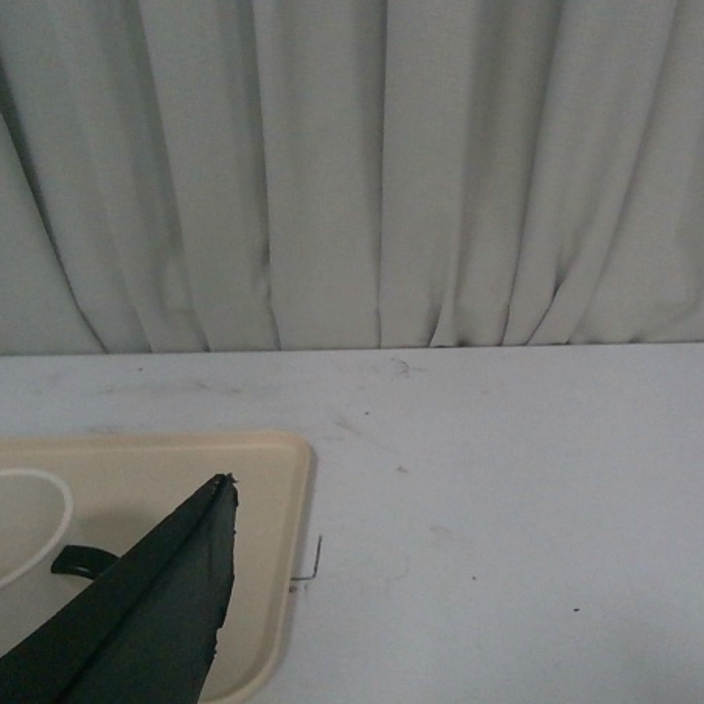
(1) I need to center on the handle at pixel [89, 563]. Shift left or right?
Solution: left
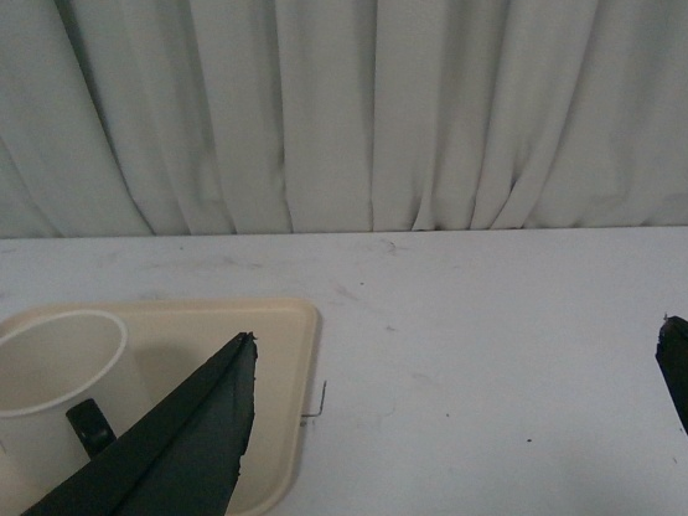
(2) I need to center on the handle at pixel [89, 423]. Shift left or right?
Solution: left
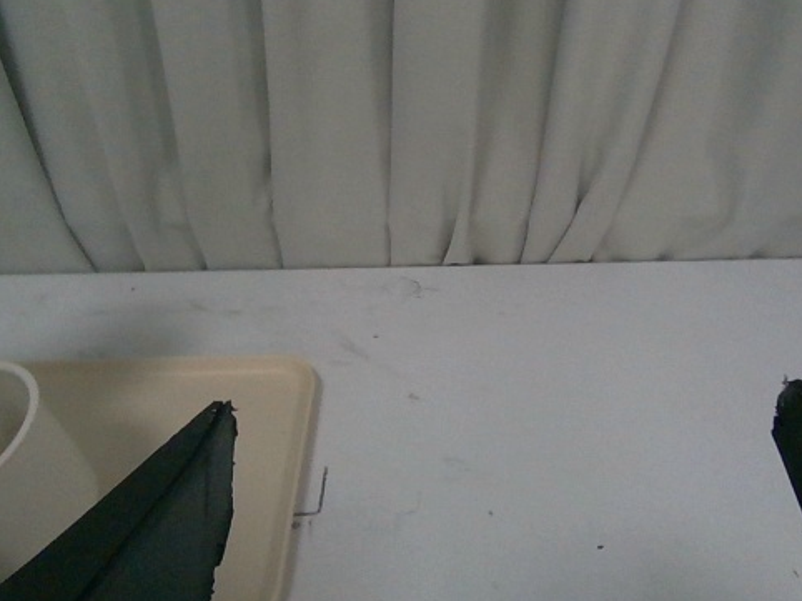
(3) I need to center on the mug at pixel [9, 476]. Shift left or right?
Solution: left
